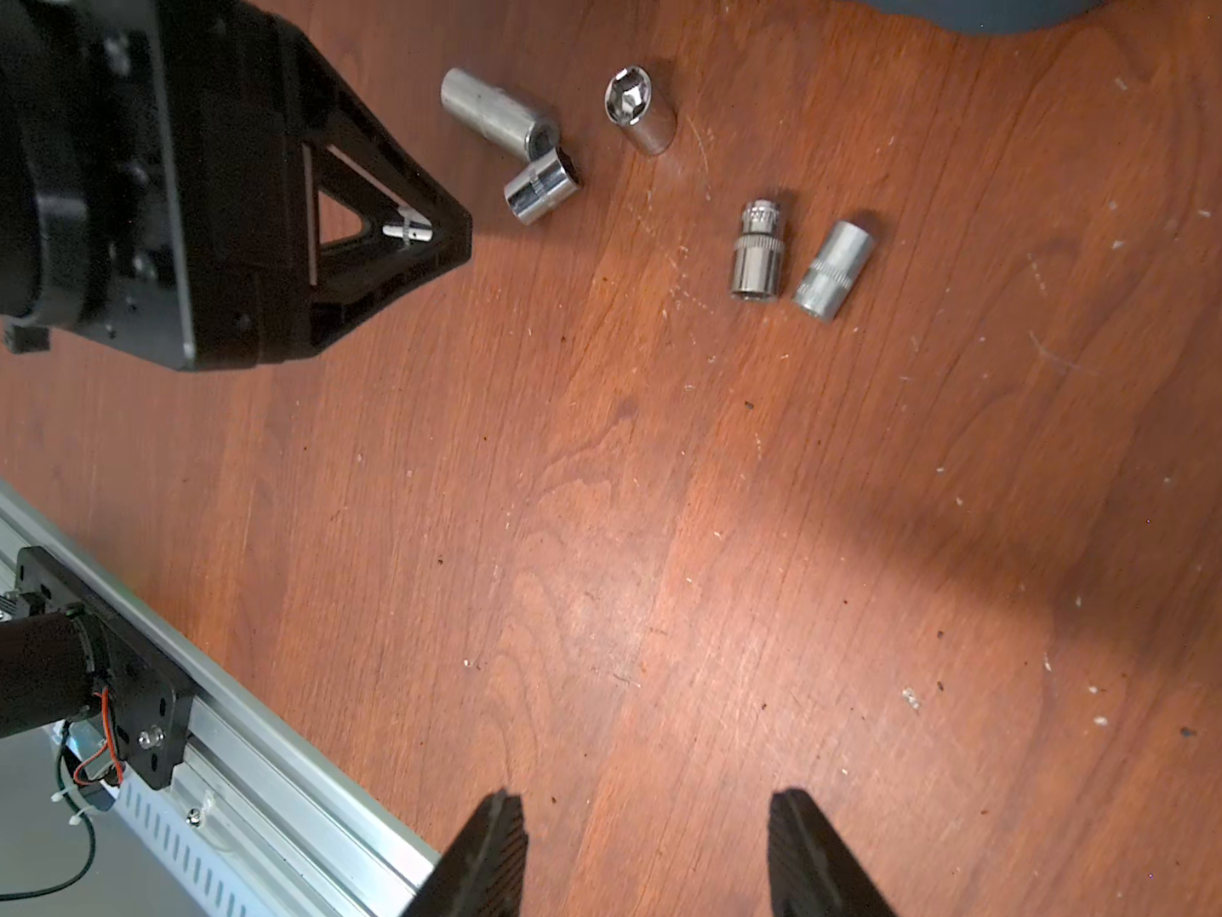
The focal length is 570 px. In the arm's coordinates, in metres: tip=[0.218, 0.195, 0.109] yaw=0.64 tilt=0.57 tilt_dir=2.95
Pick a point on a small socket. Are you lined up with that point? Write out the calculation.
Small socket: at (634, 104)
Going straight down, the gripper lands at: (780, 655)
Error right in the image ≈ -0.045 m
Error up in the image ≈ 0.163 m
Image right, in the arm's axes = (cos(yaw), sin(yaw)) = (cos(0.64), sin(0.64)) = (0.802, 0.597)
Image up, in the arm's axes = (-sin(yaw), cos(yaw)) = (-0.597, 0.802)
Move = error right · image right + error up · image up = -0.045 · (0.802, 0.597) + 0.163 · (-0.597, 0.802) = (-0.133, 0.104) m
New position = tip + move = (0.218, 0.195) + (-0.133, 0.104) = (0.085, 0.299) m
Distance to move = √((-0.133)² + 0.104²) = 0.169 m
Lined up (within 0.02 m)? 0.169 ≥ 0.02, so no
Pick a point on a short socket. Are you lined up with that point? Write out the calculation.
Short socket: at (849, 243)
Going straight down, the gripper lands at: (780, 655)
Error right in the image ≈ 0.020 m
Error up in the image ≈ 0.116 m
Image right, in the arm's axes = (cos(yaw), sin(yaw)) = (cos(0.64), sin(0.64)) = (0.802, 0.597)
Image up, in the arm's axes = (-sin(yaw), cos(yaw)) = (-0.597, 0.802)
Move = error right · image right + error up · image up = 0.020 · (0.802, 0.597) + 0.116 · (-0.597, 0.802) = (-0.053, 0.105) m
New position = tip + move = (0.218, 0.195) + (-0.053, 0.105) = (0.165, 0.300) m
Distance to move = √((-0.053)² + 0.105²) = 0.118 m
Lined up (within 0.02 m)? 0.118 ≥ 0.02, so no
